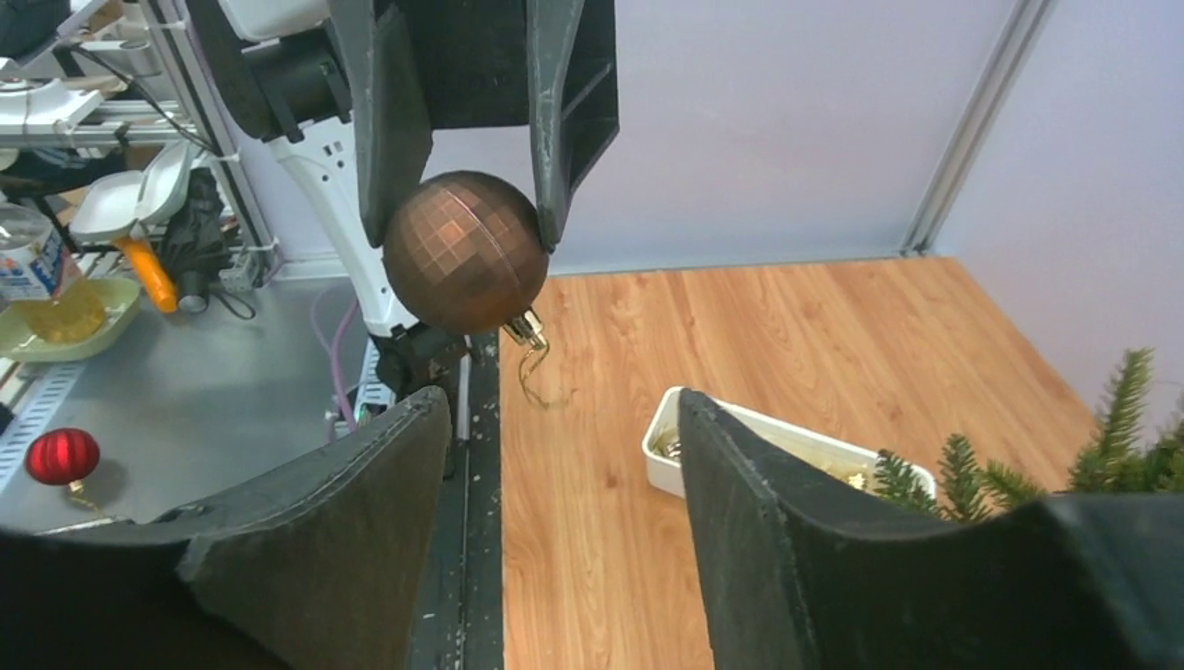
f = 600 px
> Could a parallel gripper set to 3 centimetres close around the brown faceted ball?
no
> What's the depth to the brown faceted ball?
15.5 centimetres
